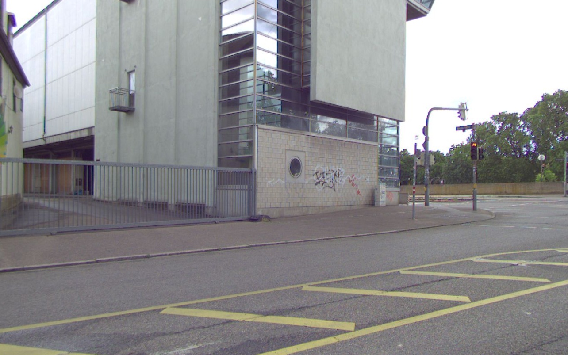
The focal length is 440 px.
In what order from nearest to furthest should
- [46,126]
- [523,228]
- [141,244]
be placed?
[141,244], [523,228], [46,126]

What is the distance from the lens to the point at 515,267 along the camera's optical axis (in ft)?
24.7

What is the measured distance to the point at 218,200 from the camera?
1876 centimetres

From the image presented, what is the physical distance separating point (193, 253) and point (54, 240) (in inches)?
145

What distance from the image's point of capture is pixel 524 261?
26.5 feet

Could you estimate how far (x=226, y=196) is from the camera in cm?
1859

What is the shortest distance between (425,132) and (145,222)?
18.8 meters

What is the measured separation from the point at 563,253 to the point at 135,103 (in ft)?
68.2

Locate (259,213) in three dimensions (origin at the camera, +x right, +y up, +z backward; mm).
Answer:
(-986, -1334, -16873)

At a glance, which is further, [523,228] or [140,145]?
[140,145]

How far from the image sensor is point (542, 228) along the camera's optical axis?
13125 millimetres

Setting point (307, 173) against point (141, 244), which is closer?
point (141, 244)

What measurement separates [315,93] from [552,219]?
9.75m

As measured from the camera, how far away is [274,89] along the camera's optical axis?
20.0m

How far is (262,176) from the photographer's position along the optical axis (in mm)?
17947

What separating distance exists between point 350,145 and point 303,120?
12.3 feet

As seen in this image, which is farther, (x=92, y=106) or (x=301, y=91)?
(x=92, y=106)

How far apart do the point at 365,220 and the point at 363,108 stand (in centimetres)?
741

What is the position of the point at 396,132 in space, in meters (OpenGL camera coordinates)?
(6.59, 2.54, -26.31)

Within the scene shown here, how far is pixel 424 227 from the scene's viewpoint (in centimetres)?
1410

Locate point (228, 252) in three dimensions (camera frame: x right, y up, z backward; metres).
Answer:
(-1.19, -1.53, -9.24)

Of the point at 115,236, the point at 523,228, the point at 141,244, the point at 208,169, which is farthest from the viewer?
the point at 208,169

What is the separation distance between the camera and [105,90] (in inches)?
1016
